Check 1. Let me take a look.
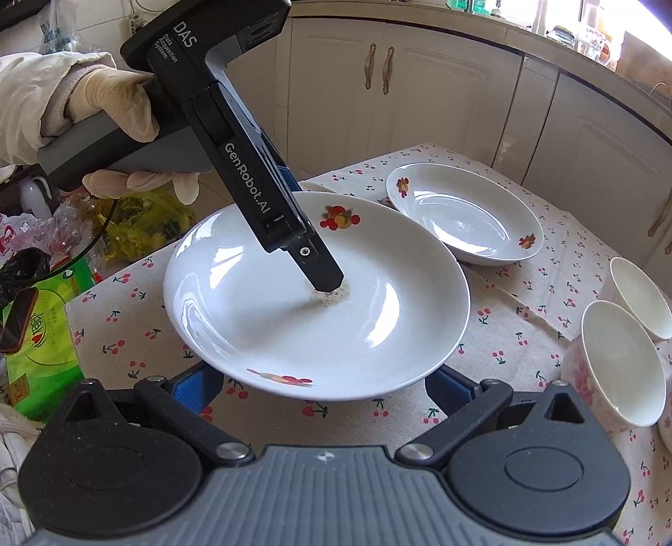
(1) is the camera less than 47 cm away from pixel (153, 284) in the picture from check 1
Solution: yes
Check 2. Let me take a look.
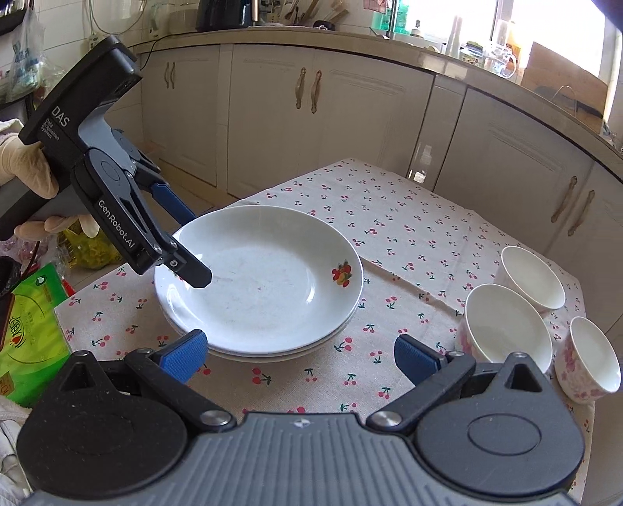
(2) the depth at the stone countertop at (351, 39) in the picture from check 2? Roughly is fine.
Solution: I'd estimate 58 cm.
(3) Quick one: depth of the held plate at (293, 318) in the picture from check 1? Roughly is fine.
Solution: I'd say 16 cm.
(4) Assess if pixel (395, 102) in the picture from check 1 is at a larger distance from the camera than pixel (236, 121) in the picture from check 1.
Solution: yes
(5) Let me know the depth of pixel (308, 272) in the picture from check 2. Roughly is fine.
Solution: 29 cm or so.
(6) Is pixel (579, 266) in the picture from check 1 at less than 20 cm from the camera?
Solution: no
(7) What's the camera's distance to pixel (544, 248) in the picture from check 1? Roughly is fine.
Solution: The depth is 31 cm.
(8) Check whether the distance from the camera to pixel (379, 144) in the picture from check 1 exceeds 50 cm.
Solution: yes
